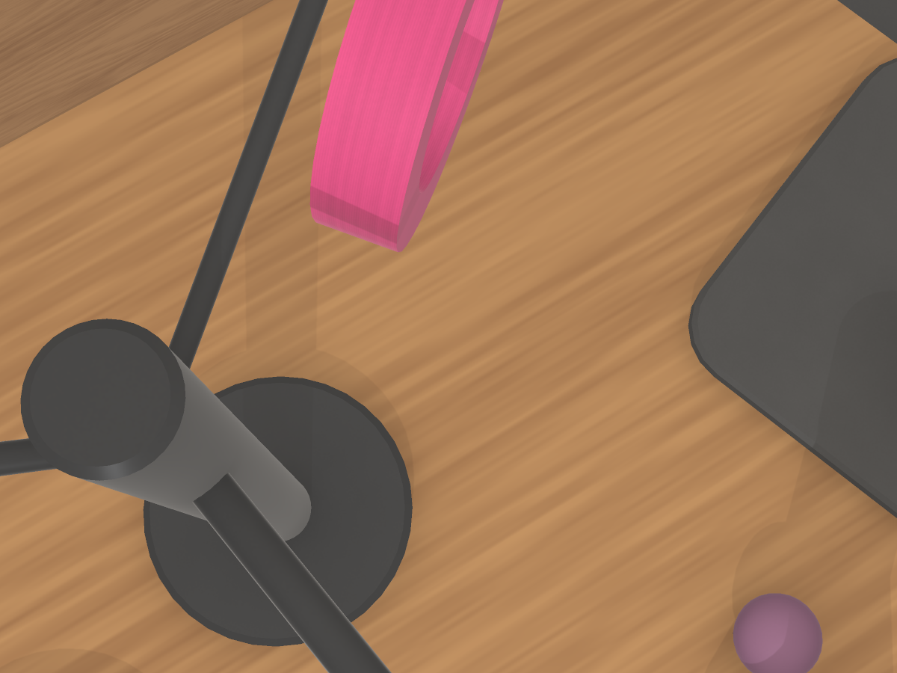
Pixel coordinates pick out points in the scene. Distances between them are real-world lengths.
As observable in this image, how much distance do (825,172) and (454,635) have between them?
0.802ft

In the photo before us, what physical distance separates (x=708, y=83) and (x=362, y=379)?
19.6 centimetres

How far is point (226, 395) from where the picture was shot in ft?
1.63

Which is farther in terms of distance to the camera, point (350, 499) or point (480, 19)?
point (350, 499)

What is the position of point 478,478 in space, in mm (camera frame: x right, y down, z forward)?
(12, 57, 508)

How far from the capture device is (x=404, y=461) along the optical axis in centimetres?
49.7

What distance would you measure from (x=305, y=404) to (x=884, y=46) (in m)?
0.30

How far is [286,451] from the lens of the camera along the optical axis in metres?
0.49

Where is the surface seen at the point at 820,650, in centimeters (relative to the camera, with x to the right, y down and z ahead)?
(14.0, 11.8, 47.6)

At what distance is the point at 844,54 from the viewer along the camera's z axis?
55.0 centimetres

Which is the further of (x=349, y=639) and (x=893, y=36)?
(x=893, y=36)

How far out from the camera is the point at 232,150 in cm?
53.1

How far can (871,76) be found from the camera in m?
0.54

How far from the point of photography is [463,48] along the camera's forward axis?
1.246 ft

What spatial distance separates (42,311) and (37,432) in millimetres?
334

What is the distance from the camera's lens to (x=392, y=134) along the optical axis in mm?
299

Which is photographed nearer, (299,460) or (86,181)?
(299,460)
